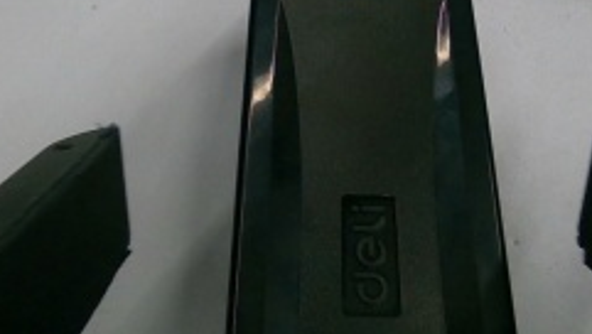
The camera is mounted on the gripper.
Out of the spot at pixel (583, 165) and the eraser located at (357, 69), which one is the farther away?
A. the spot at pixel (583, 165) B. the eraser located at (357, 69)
A.
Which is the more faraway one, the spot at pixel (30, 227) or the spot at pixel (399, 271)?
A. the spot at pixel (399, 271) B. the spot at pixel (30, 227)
A.
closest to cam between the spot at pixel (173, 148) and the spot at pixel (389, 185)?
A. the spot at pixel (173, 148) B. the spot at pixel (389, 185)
B.
